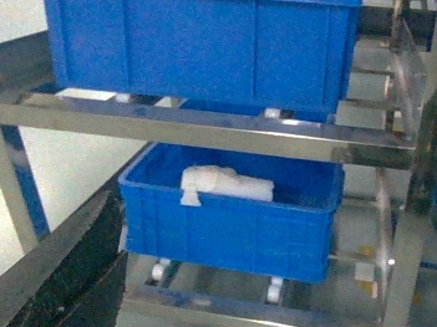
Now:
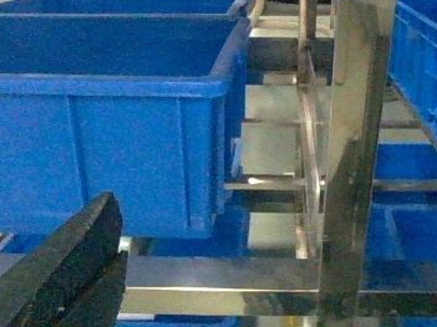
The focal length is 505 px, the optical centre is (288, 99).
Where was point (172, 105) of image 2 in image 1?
[323, 10]
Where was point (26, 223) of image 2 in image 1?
[212, 91]
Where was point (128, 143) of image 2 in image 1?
[291, 37]
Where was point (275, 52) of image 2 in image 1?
[374, 18]
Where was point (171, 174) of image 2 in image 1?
[316, 62]
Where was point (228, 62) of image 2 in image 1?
out of view
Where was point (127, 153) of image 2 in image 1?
[289, 44]
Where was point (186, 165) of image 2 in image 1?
[327, 56]
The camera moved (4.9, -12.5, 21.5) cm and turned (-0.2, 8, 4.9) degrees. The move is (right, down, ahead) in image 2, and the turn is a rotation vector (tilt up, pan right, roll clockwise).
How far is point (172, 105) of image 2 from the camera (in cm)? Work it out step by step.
Match in image 1: (323, 10)
Lens distortion: small
With the camera's turn undone = (323, 10) rotated by (0.2, -8, -4.9) degrees = (245, 8)
Disparity in y = 8 − 105 = -97 px
Pixels from centre = 8 − 99 = -91 px
Depth = (focal length × move down − pixels from centre × move ahead) / disparity = (505 × (-12.5) − (-91) × 21.5) / (-97) = (-6312.5 − (-1956.5)) / (-97) = -4356 / (-97) = 44.9 cm
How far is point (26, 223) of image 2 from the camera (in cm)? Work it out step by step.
Match in image 1: (212, 91)
Lens distortion: small
With the camera's turn undone = (212, 91) rotated by (0.2, -8, -4.9) degrees = (137, 99)
Disparity in y = 99 − 223 = -124 px
Pixels from centre = 99 − 99 = 0 px
Depth = (focal length × move down − pixels from centre × move ahead) / disparity = (505 × (-12.5) − 0 × 21.5) / (-124) = (-6312.5 − 0) / (-124) = -6312.5 / (-124) = 50.9 cm
